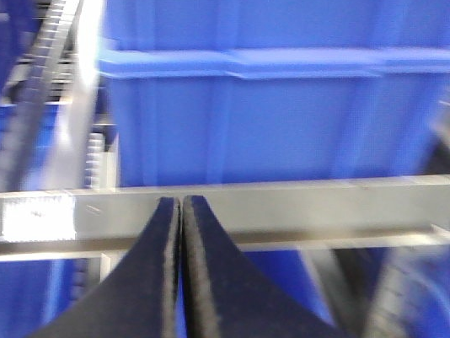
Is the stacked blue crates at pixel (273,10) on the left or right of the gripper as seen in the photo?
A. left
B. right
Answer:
B
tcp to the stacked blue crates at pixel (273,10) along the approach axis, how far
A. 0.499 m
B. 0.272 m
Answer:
B
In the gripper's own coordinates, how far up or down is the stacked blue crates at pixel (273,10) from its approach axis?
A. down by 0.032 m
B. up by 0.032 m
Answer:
B
